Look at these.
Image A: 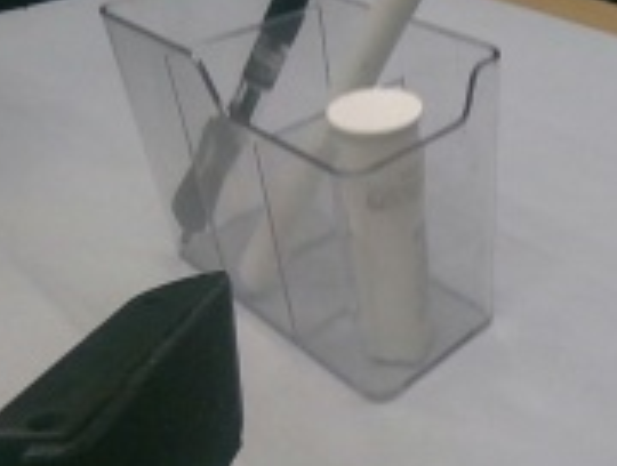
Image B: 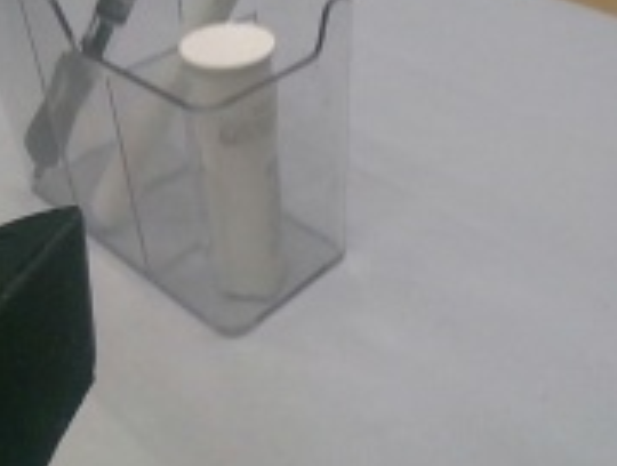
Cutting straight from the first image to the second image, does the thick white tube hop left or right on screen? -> left
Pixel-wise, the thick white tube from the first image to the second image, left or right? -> left
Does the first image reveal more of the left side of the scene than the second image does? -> yes
